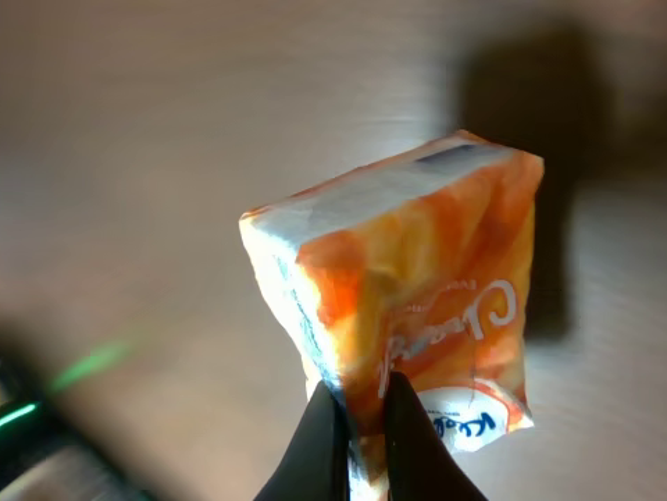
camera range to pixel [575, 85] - 0.090 m
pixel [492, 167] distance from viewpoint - 0.087 m
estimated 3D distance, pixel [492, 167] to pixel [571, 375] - 0.070 m
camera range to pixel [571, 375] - 0.121 m
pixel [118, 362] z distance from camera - 0.303 m
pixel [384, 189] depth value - 0.082 m
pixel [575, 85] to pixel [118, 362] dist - 0.306 m
